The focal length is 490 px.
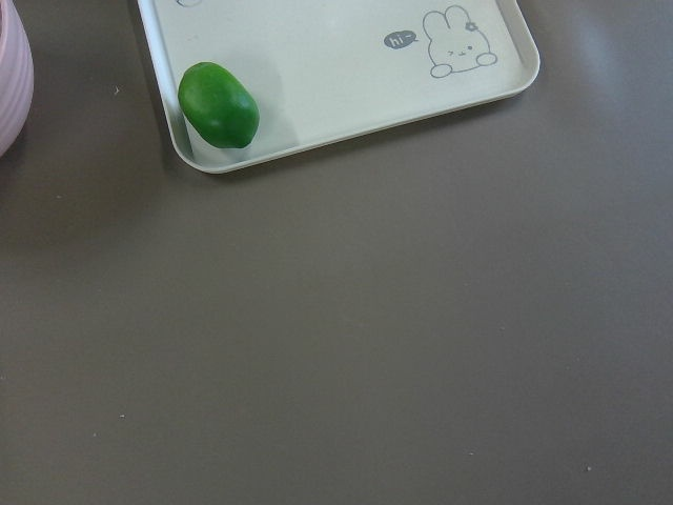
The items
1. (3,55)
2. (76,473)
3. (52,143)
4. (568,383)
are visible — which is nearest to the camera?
(3,55)

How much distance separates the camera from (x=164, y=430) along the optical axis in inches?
13.41

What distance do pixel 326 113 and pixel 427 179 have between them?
9.8 centimetres

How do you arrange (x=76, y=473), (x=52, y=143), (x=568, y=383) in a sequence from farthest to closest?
(x=52, y=143) → (x=568, y=383) → (x=76, y=473)

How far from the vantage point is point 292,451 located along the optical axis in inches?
13.41

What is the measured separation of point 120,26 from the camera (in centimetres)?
41.1

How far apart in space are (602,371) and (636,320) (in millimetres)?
50

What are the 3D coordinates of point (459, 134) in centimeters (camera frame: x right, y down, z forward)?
(10.0, -9.9, 40.0)

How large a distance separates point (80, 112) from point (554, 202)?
0.386m

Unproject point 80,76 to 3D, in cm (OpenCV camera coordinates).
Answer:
(-21.0, -14.7, 39.9)

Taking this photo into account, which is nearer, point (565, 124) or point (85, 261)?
point (85, 261)

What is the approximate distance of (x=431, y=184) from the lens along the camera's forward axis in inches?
15.34

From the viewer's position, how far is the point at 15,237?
0.367 m

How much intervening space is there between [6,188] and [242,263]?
19.2 cm

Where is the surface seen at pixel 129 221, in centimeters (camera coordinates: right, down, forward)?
(-15.8, -2.6, 37.3)

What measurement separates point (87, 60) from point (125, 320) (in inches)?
8.64

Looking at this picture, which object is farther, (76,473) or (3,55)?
(76,473)

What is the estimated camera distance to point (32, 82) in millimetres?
358

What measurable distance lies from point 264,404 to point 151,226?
0.518 ft

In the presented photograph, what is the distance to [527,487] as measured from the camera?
0.341 metres

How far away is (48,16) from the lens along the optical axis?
1.348ft

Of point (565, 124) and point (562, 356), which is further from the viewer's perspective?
point (565, 124)

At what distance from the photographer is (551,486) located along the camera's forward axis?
342 mm
